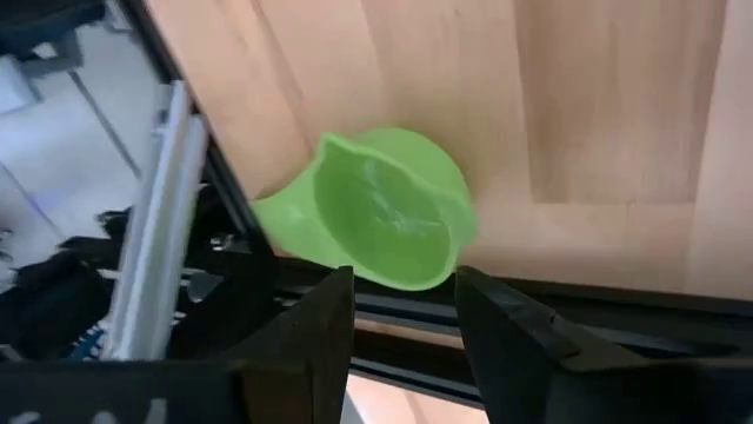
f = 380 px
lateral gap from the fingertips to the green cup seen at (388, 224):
Left: 0.4 centimeters
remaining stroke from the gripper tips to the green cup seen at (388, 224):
4.2 centimeters
